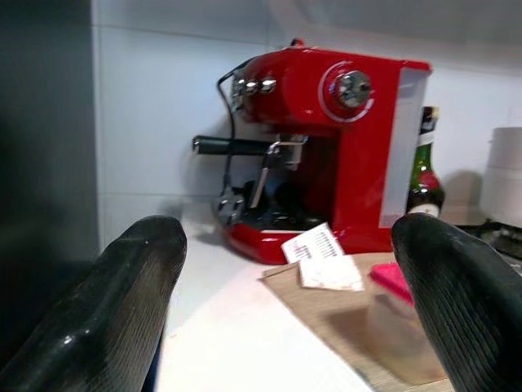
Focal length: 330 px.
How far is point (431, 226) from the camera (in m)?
0.085
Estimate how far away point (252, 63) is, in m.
0.443
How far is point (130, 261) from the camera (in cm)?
6.8
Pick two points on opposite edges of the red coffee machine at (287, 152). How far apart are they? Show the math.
Physical size: about 30.8 cm
Opposite edges: (194, 137), (409, 173)
Size in pixels = sqrt((409 - 194)^2 + (173 - 137)^2) = 218 px
